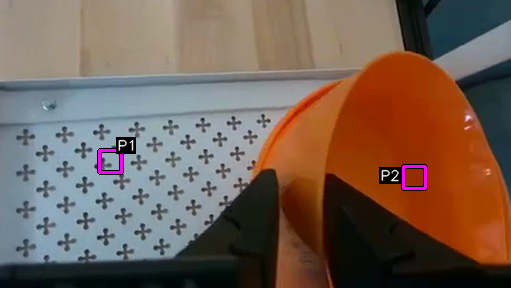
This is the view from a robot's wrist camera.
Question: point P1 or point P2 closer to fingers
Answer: point P2

